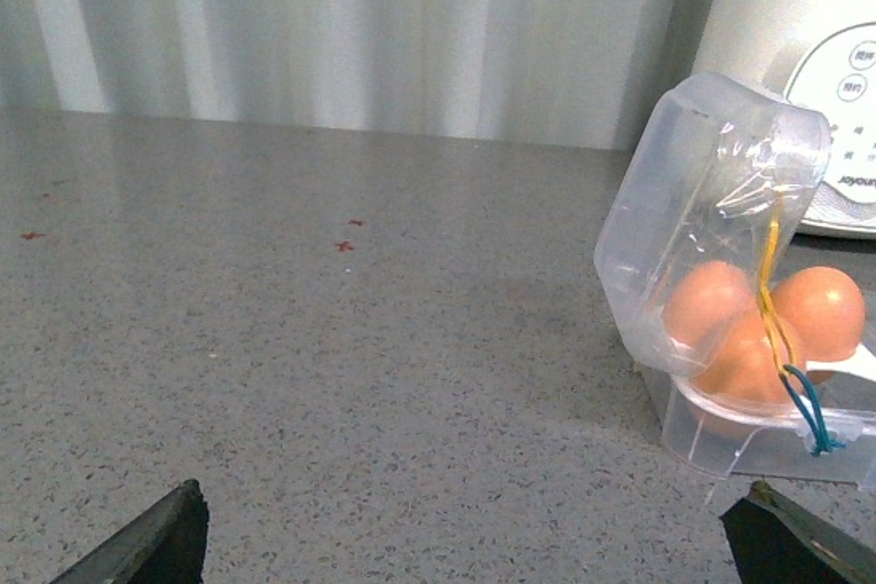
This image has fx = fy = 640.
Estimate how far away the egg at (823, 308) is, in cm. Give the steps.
Physical size ~ 4.1 cm
Edges: (799, 272), (853, 352)
Size in the image = sqrt((853 - 799)**2 + (352 - 272)**2) = 97 px
Depth = focal length * physical size / size in the image = 640 * 4.1 / 97 = 27.1 cm
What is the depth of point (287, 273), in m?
0.40
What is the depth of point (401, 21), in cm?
67.9
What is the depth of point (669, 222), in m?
0.24
